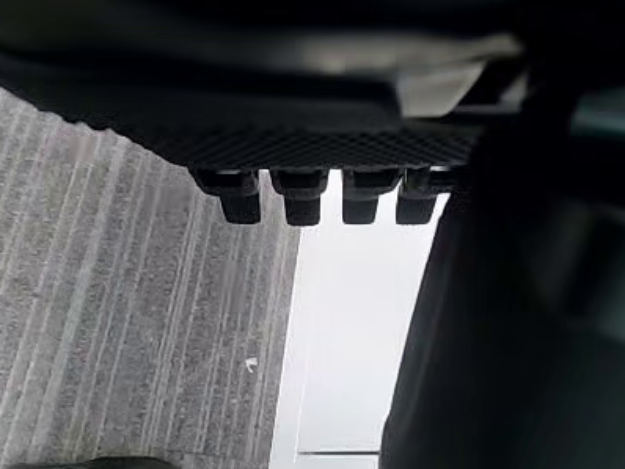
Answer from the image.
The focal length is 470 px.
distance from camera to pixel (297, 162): 3 inches
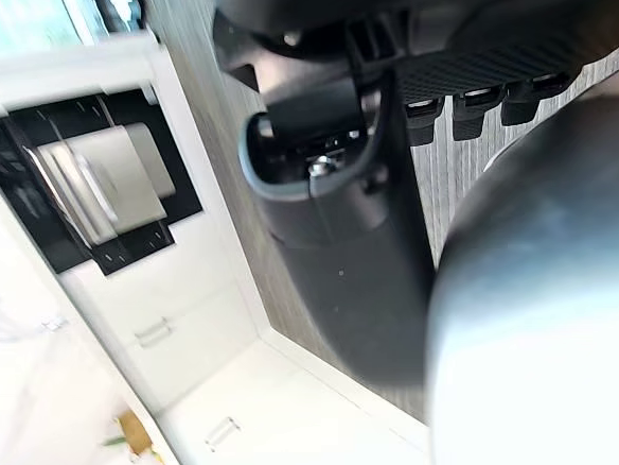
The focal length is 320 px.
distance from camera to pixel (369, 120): 2 inches
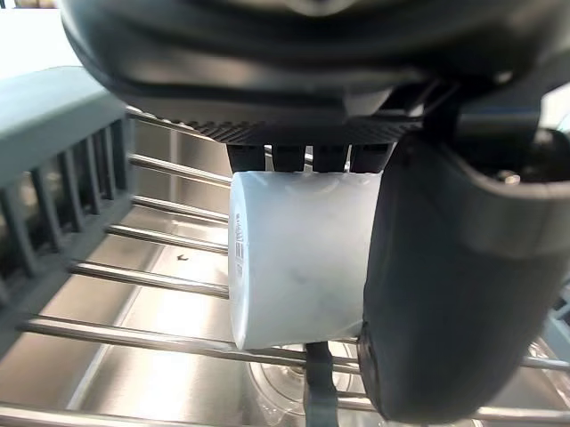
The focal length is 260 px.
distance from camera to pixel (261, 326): 3 inches
